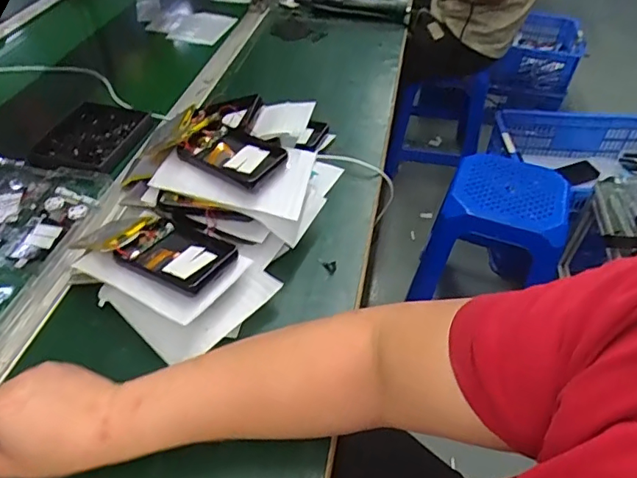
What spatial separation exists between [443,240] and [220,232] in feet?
2.876

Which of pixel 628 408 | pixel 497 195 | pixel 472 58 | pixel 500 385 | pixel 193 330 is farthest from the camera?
pixel 472 58

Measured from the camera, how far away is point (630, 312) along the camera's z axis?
0.691ft

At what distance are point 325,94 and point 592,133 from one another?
119.0 cm

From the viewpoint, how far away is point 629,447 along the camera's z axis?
192mm

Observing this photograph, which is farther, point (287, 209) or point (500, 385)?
point (287, 209)

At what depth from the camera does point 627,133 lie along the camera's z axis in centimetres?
161.5

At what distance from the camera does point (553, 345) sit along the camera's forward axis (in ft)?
0.793

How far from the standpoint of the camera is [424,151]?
1.858 metres

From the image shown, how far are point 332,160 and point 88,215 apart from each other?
0.316 metres

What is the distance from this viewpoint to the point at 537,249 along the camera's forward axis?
1.139 metres

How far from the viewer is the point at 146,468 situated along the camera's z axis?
0.401m

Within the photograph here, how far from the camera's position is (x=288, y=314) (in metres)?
0.518

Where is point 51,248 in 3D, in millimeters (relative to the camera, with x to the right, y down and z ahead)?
(-298, 11, 560)

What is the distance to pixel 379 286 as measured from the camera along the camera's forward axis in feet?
4.772

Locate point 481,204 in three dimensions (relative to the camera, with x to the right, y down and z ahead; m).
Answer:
(0.364, -0.076, 1.122)

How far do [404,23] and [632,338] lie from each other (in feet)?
3.304

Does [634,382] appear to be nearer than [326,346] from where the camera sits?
Yes

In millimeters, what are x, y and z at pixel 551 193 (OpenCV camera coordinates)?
(536, -104, 1157)

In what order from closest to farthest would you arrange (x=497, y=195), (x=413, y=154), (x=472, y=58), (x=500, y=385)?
(x=500, y=385) → (x=497, y=195) → (x=472, y=58) → (x=413, y=154)

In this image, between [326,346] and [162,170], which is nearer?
[326,346]

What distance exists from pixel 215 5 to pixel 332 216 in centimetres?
80.1

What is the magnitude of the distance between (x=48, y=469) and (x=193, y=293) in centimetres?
17.0
